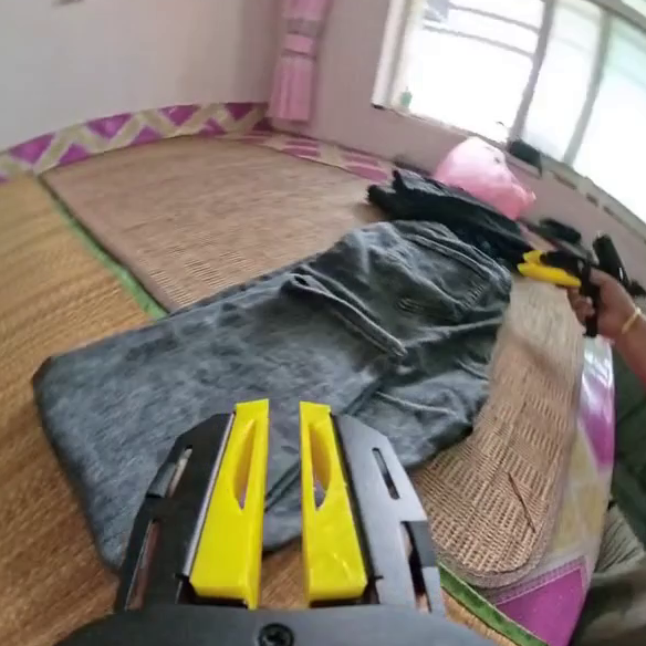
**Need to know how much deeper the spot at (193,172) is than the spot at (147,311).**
about 68.7 cm

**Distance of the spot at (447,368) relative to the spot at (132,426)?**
about 39.8 cm

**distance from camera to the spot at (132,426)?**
about 25.9 cm

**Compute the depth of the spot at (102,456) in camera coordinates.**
about 22.5 cm

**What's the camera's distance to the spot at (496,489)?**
about 29.5 cm

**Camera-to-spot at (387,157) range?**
about 209.4 cm

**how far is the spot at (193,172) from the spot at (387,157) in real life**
about 149.0 cm

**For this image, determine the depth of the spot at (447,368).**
about 41.5 cm

